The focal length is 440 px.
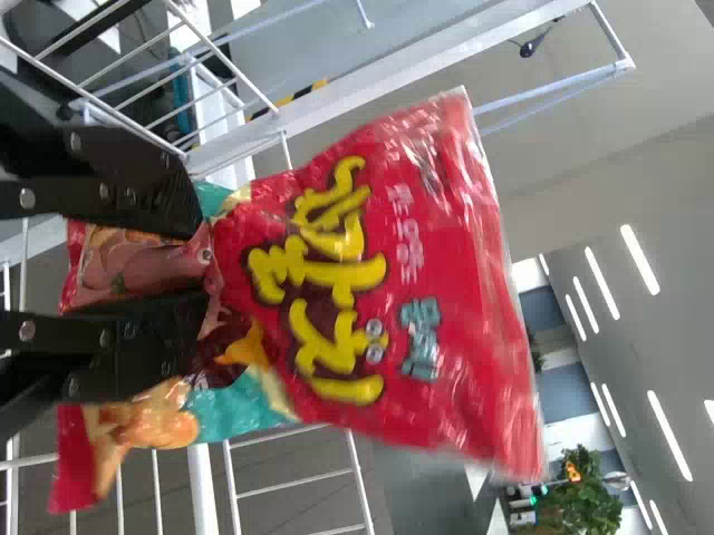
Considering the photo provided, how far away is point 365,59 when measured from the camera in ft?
5.222

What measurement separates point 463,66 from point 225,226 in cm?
143.6

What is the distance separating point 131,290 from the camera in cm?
17.1

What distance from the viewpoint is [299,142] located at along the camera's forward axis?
1.564 m

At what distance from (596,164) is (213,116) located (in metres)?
1.143

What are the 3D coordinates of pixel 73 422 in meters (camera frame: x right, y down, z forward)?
(-0.112, 0.063, 0.171)

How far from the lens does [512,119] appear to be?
3.765 ft

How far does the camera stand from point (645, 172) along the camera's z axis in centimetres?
131.2

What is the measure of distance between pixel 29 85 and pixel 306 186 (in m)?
1.669

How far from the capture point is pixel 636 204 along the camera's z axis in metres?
1.566

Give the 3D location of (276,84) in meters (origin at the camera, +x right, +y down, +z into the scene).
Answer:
(-0.320, -0.719, 1.751)

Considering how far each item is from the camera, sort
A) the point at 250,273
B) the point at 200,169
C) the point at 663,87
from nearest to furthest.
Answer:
the point at 250,273 → the point at 200,169 → the point at 663,87

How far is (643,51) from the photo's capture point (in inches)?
47.28

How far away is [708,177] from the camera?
1.470 meters

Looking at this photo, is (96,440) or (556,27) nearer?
(96,440)

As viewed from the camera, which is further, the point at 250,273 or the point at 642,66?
the point at 642,66

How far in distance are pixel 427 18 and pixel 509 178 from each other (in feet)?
2.333

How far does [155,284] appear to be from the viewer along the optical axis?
172 millimetres

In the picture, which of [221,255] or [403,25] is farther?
[403,25]

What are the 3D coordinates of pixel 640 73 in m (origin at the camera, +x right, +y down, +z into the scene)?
(0.779, -0.521, 1.187)

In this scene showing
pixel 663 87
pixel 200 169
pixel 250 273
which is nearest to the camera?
pixel 250 273

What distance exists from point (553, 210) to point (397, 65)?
1.308 m

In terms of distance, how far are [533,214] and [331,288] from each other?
4.597ft
